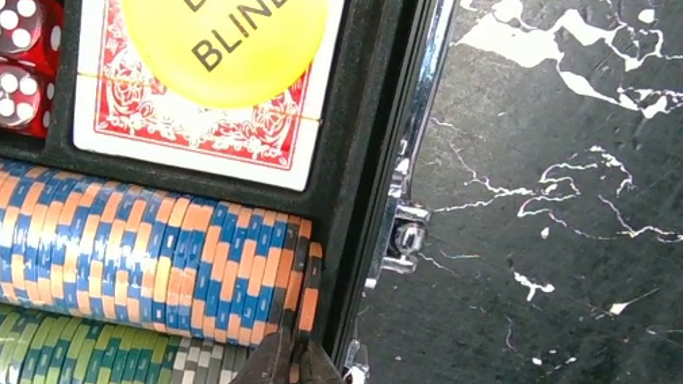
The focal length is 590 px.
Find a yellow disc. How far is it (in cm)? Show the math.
Pixel: (223, 6)
Edges: (127, 29), (325, 29)
Span in pixels = 325 - 127 = 198 px
Actual span ≈ 4.7 cm
Distance = focal length · actual span / span in pixels = 590 · 4.7 / 198 = 14.0 cm
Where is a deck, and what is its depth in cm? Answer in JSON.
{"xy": [144, 119], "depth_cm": 15.6}
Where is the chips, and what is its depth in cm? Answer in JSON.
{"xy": [76, 241], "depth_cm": 14.7}
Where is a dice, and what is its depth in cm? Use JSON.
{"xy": [16, 26], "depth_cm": 14.6}
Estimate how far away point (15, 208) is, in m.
0.147
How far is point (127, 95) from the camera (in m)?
0.154
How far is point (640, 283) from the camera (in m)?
0.209
